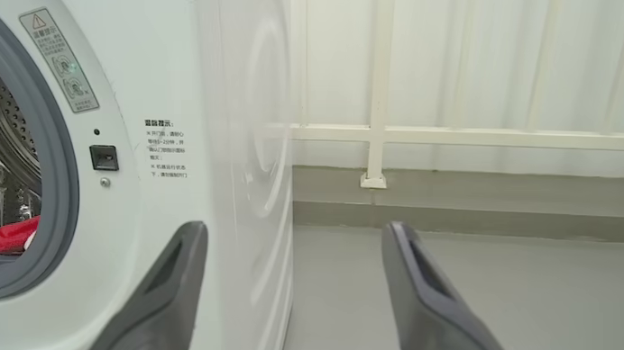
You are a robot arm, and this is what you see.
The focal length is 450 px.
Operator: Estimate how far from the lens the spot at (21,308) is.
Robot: Around 0.44 metres.
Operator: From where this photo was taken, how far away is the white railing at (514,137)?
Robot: Around 1.29 metres.
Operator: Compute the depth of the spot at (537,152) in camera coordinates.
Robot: Around 1.42 metres.
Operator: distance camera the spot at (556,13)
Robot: Around 1.19 metres.
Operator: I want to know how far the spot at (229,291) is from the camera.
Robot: Around 0.40 metres.
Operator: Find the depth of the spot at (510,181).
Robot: Around 1.40 metres.
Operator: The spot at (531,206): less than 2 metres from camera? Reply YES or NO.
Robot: YES.
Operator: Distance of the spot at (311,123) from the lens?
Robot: Around 1.40 metres.
